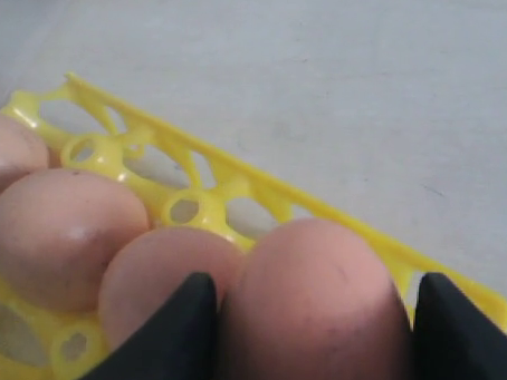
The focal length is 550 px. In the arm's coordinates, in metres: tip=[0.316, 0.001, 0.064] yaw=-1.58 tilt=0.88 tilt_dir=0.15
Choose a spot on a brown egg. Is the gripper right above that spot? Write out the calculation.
Brown egg: at (314, 379)
Spot straight below the gripper: (318, 311)
Gap right in the picture ≈ 0.002 m
Gap up in the picture ≈ -0.016 m
Picture right, in the arm's axes = (cos(yaw), sin(yaw)) = (cos(-1.58), sin(-1.58)) = (-0.009, -1.000)
Picture up, in the arm's axes = (-sin(yaw), cos(yaw)) = (1.000, -0.009)
Move = gap right × picture right + gap up × picture up = 0.002 × (-0.009, -1.000) + (-0.016) × (1.000, -0.009) = (-0.016, -0.002) m
New position = tip + move = (0.316, 0.001) + (-0.016, -0.002) = (0.300, -0.001) m
Length of the move = √((-0.016)² + (-0.002)²) = 0.016 m
Lined up (within 0.02 m)? 0.016 < 0.02, so yes
